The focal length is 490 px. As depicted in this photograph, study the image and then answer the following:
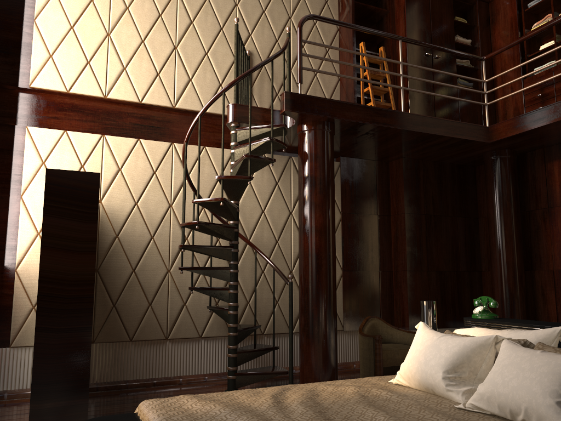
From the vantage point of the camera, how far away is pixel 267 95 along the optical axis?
495 centimetres

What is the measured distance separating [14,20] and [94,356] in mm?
2880

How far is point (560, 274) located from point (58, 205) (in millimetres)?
4423

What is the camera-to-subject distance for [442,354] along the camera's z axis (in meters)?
2.11

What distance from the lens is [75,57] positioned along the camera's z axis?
4.22 meters

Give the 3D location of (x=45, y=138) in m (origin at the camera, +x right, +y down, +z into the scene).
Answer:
(-1.95, -0.60, 4.03)

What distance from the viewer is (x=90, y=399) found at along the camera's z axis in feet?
12.0

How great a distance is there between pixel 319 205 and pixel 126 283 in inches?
70.0

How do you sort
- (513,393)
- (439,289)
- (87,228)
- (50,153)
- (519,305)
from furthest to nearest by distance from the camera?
(439,289) > (519,305) > (50,153) > (87,228) > (513,393)

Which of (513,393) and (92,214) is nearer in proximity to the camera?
(513,393)

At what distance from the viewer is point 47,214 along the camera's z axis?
113 inches

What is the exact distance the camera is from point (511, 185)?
193 inches

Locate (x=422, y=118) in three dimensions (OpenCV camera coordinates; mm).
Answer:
(1286, -835, 4396)

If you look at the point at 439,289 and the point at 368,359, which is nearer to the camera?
the point at 368,359

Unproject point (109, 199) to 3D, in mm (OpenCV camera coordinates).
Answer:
(-1473, -92, 4181)

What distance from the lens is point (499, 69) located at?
18.5 feet

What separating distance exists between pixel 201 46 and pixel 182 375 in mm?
3079

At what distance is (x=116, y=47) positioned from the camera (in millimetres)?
4379

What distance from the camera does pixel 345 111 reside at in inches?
160

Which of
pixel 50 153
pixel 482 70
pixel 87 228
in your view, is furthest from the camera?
pixel 482 70

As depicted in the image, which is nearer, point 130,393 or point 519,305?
point 130,393

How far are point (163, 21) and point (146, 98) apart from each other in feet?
2.63

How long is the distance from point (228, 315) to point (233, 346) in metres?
0.25
